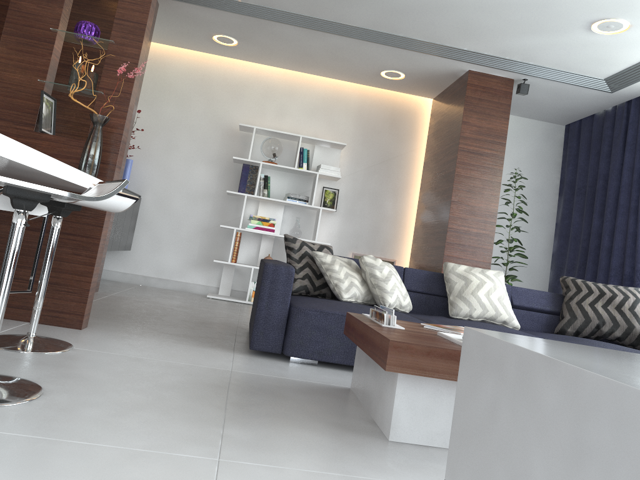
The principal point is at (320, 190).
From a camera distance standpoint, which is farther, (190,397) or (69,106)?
(69,106)

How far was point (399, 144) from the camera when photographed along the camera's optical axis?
628cm

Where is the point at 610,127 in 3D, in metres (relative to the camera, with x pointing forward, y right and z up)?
(5.58, 2.94, 0.64)

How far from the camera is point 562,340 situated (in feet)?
11.7

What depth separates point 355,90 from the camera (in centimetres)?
627

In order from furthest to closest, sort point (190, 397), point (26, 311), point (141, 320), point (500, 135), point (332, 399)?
point (500, 135), point (141, 320), point (26, 311), point (332, 399), point (190, 397)

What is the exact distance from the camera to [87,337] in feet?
8.90

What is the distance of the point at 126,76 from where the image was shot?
3.03m

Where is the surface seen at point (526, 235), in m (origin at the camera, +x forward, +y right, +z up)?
(6.23, 2.33, -0.51)

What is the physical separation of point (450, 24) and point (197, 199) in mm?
3144

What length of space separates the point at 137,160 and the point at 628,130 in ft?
16.2

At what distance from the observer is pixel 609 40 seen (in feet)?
13.8

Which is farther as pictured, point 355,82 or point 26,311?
point 355,82

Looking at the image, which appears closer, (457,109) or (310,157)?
(457,109)

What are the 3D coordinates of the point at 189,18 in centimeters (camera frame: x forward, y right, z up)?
(511, -121, 160)

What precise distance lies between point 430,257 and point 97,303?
9.93 feet

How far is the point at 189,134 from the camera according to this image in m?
5.98

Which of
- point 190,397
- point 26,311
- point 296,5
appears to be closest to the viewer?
point 190,397

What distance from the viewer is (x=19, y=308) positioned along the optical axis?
9.30 ft

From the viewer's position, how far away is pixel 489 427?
1.94ft

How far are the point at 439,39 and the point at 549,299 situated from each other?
2274mm

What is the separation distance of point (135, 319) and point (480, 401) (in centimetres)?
321

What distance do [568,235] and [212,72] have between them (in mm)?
4291
